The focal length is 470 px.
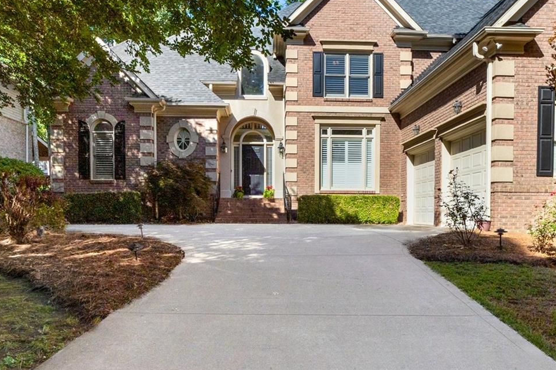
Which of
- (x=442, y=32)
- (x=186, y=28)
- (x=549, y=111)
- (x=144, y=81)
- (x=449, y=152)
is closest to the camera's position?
(x=186, y=28)

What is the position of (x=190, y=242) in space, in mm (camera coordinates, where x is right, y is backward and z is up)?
(-1591, -9462, -1118)

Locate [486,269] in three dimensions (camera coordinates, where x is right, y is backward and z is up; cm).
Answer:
(302, -640, -121)

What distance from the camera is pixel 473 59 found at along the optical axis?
10.2 m

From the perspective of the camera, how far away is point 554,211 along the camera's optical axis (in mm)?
7559

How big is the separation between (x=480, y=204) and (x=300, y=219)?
6.75 m

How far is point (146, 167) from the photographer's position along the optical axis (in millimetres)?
17046

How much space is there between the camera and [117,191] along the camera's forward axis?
1690cm

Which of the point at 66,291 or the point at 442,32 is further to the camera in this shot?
the point at 442,32

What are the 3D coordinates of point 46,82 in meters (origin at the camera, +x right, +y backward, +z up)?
(-4.39, -10.09, 1.98)

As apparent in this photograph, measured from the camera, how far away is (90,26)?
7.74 metres

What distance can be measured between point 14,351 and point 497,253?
6.35m

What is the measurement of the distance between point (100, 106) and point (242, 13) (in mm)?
11913

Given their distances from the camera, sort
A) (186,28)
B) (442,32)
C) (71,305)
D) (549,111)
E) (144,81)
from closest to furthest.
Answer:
(71,305) → (186,28) → (549,111) → (442,32) → (144,81)

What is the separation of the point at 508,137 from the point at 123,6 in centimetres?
751

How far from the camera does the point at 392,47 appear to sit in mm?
15768

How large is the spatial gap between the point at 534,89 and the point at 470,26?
724 centimetres

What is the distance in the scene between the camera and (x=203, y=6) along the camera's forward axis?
657cm

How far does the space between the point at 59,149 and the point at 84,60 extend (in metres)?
5.13

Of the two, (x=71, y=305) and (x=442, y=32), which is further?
(x=442, y=32)

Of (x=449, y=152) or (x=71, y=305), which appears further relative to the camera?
(x=449, y=152)

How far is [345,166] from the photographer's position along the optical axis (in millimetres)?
15810

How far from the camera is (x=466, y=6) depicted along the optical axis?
17102mm
